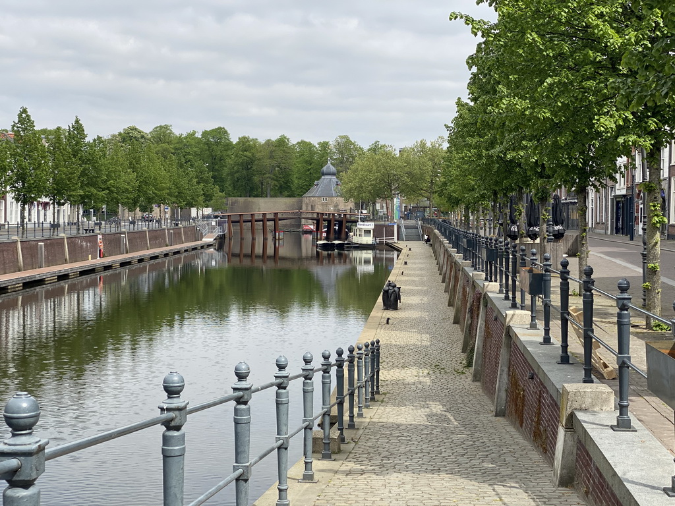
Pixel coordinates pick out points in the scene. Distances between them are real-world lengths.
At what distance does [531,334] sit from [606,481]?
17.9 ft

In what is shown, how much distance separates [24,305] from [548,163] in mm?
24797

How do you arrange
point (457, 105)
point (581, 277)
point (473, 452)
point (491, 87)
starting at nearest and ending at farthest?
1. point (473, 452)
2. point (581, 277)
3. point (491, 87)
4. point (457, 105)

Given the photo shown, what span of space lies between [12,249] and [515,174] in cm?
2618

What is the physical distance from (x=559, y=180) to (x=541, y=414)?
358 inches

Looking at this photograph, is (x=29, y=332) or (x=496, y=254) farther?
(x=29, y=332)

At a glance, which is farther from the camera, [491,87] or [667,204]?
[667,204]

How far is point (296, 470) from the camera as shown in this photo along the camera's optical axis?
9.04 m

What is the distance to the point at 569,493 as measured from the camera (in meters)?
7.08

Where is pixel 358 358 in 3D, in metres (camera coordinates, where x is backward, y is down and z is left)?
(-13.43, 1.68, -0.34)

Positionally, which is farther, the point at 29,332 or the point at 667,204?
the point at 667,204

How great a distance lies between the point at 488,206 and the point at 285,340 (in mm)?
13604

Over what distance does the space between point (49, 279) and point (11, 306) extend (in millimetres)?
9231

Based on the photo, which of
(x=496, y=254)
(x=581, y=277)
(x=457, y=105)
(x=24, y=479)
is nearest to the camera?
(x=24, y=479)

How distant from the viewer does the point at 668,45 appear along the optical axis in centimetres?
714

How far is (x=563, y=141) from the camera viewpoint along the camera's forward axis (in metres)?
14.3

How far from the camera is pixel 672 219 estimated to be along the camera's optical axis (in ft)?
156

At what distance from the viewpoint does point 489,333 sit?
16453 mm

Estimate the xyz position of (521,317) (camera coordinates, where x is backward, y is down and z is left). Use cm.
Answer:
(-1227, 93, -266)

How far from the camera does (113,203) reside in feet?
236

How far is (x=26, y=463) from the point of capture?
8.50 ft

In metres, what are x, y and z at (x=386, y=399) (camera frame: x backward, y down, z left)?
(-15.86, 2.75, -0.92)

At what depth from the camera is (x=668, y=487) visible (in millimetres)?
5113
